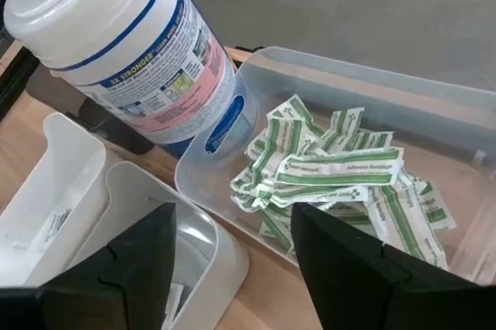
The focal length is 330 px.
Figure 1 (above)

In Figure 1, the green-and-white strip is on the right.
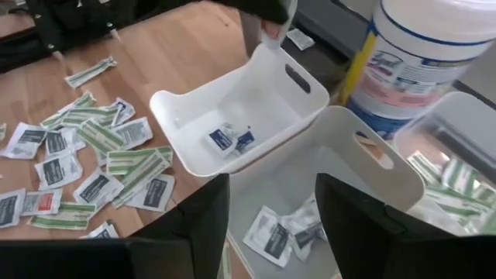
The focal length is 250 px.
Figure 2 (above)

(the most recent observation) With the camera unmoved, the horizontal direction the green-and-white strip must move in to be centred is right.
